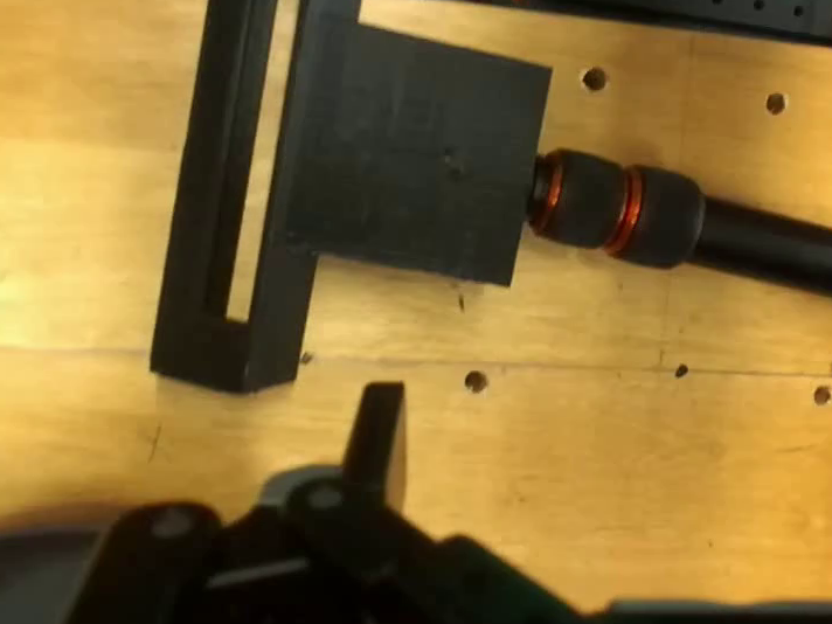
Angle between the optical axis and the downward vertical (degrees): 10
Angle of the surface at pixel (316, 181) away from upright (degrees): 88
